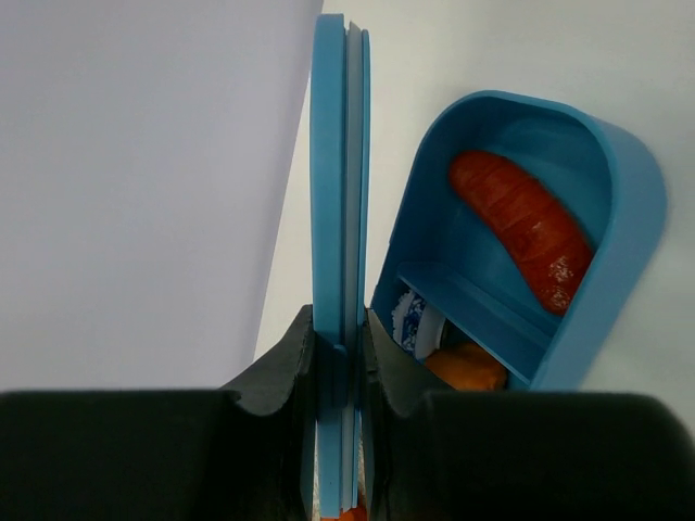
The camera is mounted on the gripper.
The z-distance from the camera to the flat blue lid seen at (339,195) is 9.7 cm.
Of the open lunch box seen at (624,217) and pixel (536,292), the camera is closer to the open lunch box seen at (624,217).
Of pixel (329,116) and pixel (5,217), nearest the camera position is pixel (329,116).
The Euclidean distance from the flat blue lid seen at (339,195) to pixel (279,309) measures 37.5 cm.
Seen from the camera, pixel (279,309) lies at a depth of 46.0 cm.
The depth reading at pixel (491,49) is 22.0 cm.
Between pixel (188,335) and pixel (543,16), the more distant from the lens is pixel (188,335).
